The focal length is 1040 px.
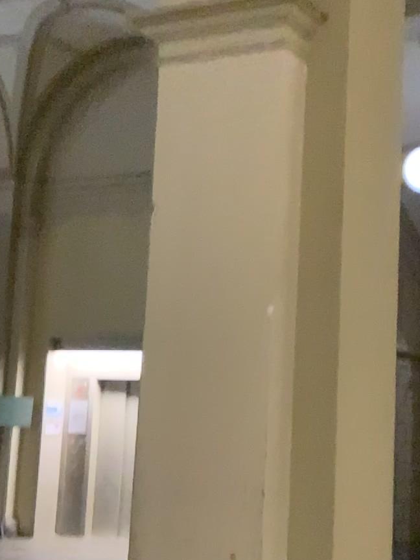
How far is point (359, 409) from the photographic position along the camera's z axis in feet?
13.1

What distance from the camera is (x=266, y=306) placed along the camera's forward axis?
147 inches

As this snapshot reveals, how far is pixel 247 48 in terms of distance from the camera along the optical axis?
391 centimetres

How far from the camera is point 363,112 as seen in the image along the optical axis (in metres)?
4.12

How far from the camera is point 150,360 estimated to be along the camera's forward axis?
13.1 feet

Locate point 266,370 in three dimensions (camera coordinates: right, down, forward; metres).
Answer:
(0.20, 0.32, 3.71)

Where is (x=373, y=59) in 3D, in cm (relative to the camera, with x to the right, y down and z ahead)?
(66, -89, 417)

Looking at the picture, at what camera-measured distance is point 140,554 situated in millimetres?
3889

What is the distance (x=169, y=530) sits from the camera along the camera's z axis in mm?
3831

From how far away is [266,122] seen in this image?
3.85 metres

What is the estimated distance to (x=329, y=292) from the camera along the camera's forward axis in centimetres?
393
